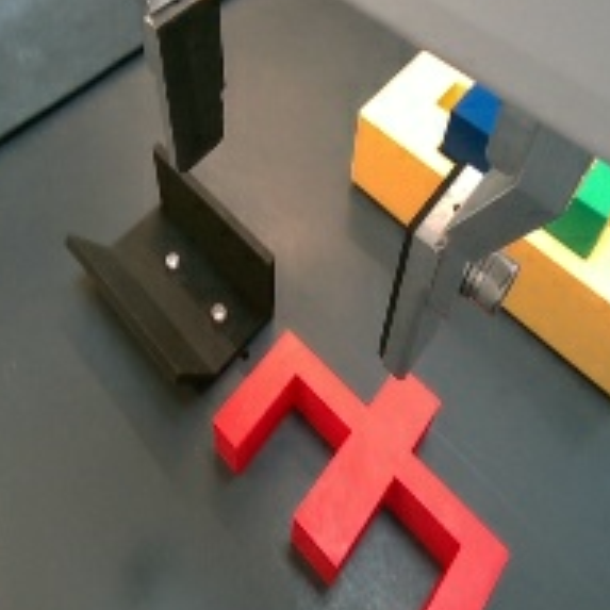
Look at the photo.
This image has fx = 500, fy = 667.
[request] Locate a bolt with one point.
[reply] 490,282
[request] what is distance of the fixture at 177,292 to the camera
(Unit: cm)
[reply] 35.3
